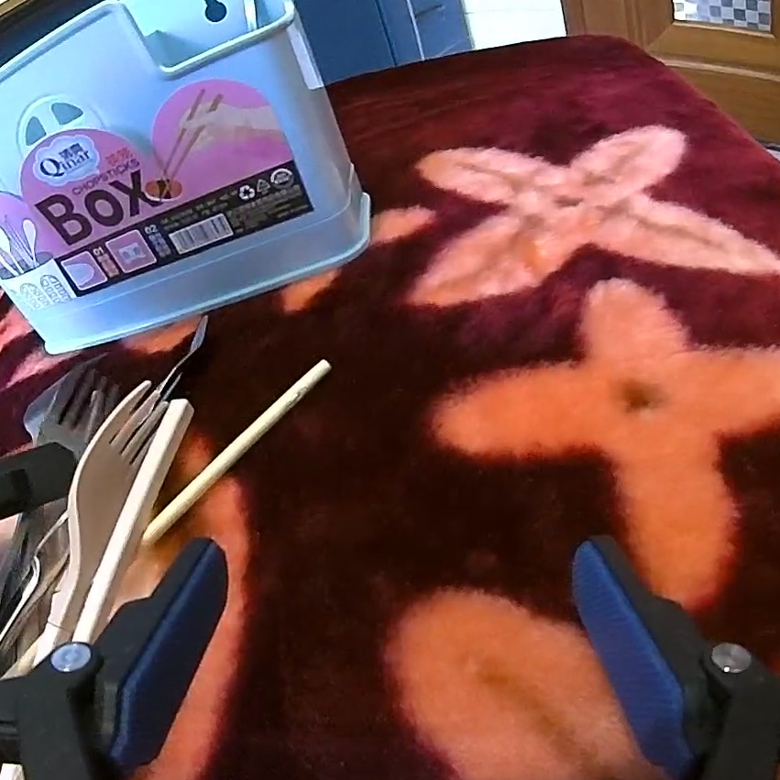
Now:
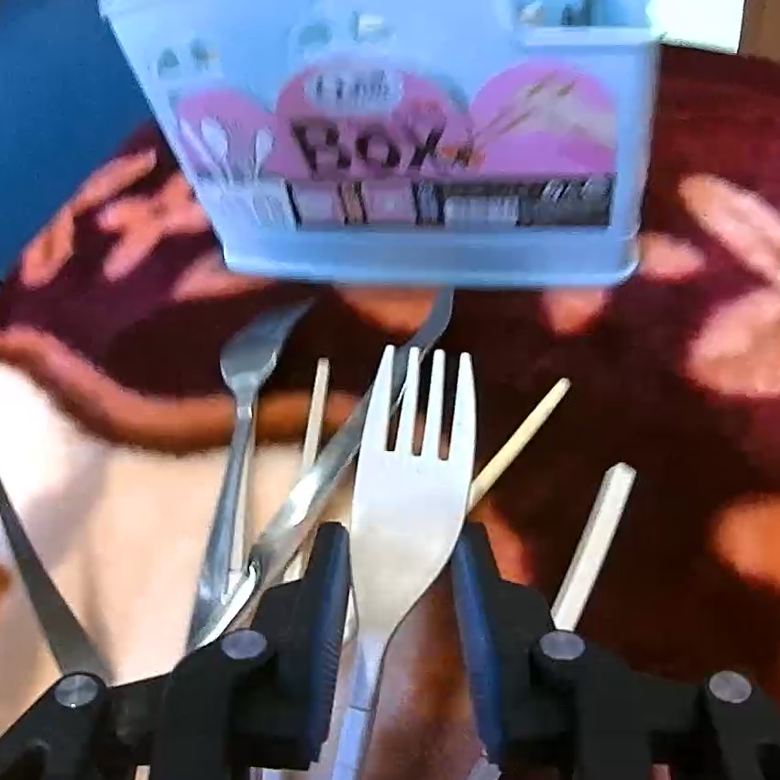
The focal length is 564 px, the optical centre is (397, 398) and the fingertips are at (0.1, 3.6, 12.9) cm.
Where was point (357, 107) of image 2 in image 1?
[72, 176]
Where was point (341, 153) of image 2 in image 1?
[80, 219]
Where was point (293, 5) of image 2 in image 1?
[15, 110]
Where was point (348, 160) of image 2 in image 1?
[88, 224]
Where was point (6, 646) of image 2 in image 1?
out of view
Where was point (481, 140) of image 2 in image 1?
[172, 169]
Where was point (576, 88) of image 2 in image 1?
[224, 95]
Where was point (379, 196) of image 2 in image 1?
[121, 247]
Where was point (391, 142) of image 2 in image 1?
[110, 197]
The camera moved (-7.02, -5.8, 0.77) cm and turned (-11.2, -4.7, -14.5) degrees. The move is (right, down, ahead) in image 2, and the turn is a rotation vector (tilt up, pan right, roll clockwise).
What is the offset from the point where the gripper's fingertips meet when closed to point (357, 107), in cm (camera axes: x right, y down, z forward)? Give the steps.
In image 1: (72, 176)
Lens distortion: too large to triangulate
Estimated depth ≈ 16.4 cm
Right of the camera ≈ -1.3 cm
Down from the camera ≈ -9.4 cm
From the fingertips = (right, down, depth) - fingertips = (-1.3, -9.4, 16.4) - (0.1, 3.6, 12.9) = (-1.4, -13.0, 3.5) cm
Between the fingers? no
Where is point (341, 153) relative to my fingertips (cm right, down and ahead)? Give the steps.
In image 1: (80, 219)
Lens distortion: too large to triangulate
Estimated depth ≈ 18.3 cm
Right of the camera ≈ -2.0 cm
Down from the camera ≈ -8.6 cm
From the fingertips = (right, down, depth) - fingertips = (-2.0, -8.6, 18.3) - (0.1, 3.6, 12.9) = (-2.1, -12.2, 5.4) cm
Between the fingers? no
